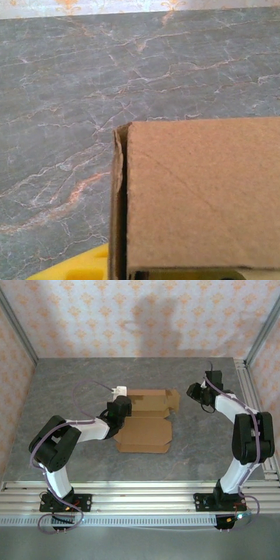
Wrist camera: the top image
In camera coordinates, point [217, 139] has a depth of 6.4cm.
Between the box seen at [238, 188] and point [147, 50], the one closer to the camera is the box seen at [238, 188].
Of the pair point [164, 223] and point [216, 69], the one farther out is point [216, 69].
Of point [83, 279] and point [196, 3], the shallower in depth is point [83, 279].
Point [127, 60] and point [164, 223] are 28.9cm apart.
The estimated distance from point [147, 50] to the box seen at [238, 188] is 29.7cm.
